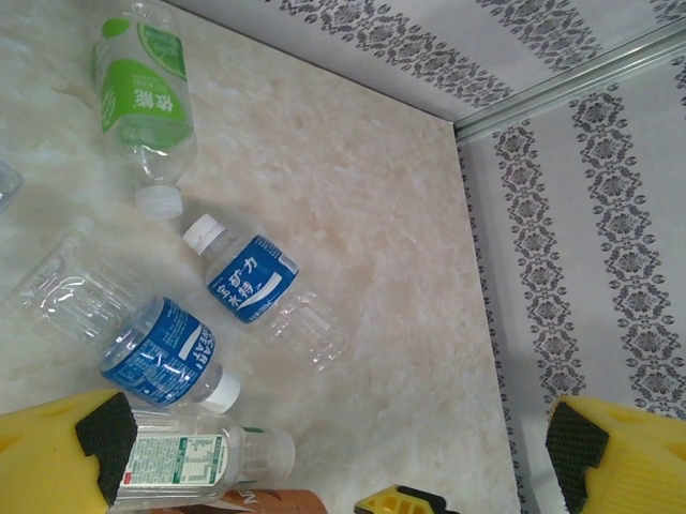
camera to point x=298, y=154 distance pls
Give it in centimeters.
46.7
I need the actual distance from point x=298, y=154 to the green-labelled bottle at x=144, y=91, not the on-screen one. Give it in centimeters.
19.8
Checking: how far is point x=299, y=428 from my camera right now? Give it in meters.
0.402
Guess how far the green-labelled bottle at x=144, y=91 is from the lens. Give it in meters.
0.293
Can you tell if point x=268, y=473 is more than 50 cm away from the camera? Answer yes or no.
no
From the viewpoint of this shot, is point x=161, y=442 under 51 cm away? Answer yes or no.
yes
